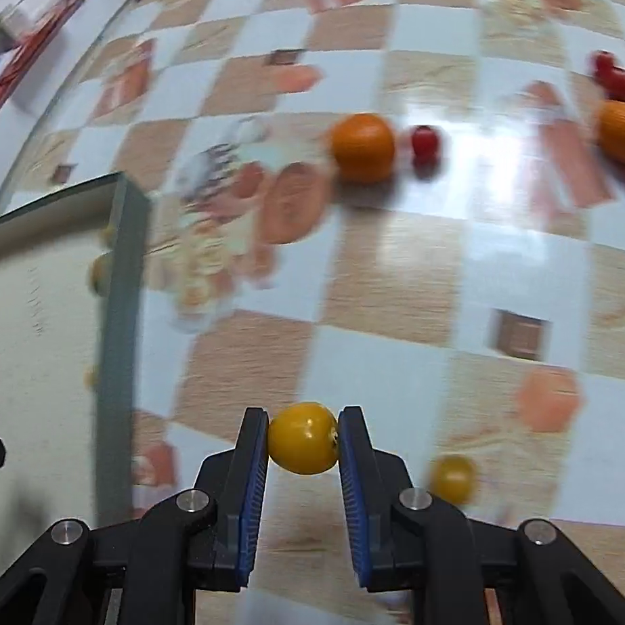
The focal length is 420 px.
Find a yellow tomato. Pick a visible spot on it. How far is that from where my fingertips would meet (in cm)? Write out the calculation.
Where the fingertips would meet: at (304, 431), depth ≈ 12.9 cm
Yellow tomato: at (301, 439), depth ≈ 11.0 cm
Ahead = object depth − fingertip depth = 11.0 − 12.9 = -1.9 cm
Right of the fingertips ≈ -0.1 cm
Down from the fingertips ≈ -0.3 cm
Distance = √(ahead² + right² + down²) = √((-1.9)² + (-0.1)² + (-0.3)²) = 1.9 cm
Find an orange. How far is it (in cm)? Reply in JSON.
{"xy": [621, 124], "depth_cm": 15.3}
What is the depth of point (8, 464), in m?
0.223
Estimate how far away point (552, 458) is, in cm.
14.9
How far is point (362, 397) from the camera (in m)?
0.182
